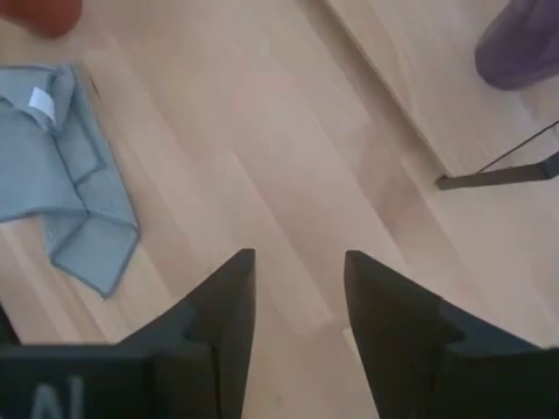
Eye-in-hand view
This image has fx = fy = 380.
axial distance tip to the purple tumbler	163mm
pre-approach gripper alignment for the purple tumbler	right 166mm and up 76mm
